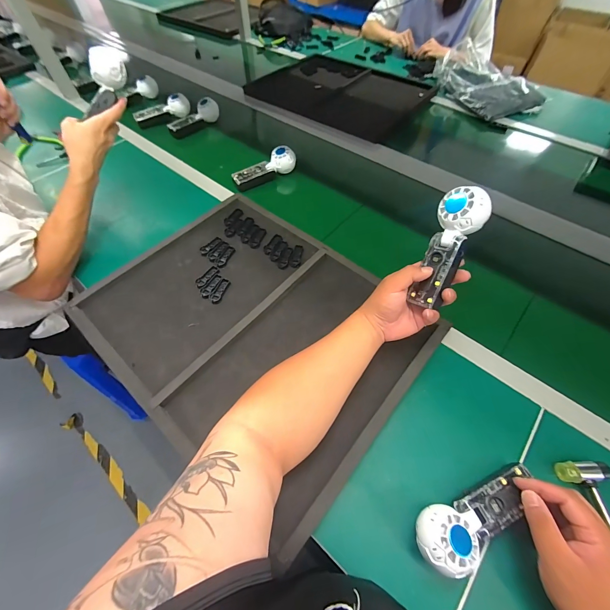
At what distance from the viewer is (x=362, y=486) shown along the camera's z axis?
39.0cm

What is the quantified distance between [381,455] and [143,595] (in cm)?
32.6

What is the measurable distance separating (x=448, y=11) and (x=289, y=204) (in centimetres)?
122.9

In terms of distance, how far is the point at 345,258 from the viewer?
57.9 centimetres

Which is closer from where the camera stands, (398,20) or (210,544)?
(210,544)

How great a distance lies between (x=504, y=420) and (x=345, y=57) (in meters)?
1.49

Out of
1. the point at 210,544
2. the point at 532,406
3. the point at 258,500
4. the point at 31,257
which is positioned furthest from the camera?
the point at 31,257

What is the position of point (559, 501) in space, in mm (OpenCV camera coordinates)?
(281, 217, 318)

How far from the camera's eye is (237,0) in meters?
1.25

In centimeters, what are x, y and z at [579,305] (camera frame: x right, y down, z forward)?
(114.3, 0.1, 119.8)

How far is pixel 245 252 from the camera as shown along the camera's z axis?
60.8cm

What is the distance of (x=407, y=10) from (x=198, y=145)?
3.822 feet

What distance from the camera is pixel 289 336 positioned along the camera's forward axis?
1.644 ft

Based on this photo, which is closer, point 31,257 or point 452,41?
point 31,257

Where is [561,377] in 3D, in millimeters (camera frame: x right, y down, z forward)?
(669, 190, 752)

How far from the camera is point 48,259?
0.53 m

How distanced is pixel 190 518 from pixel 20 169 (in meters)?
0.76

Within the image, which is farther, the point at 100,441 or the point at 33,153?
the point at 100,441

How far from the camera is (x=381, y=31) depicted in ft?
4.16

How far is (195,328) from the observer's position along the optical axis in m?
0.52

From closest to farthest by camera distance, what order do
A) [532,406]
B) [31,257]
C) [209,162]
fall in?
[532,406]
[31,257]
[209,162]

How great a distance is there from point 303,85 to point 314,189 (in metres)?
0.56

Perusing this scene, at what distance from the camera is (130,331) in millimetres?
518
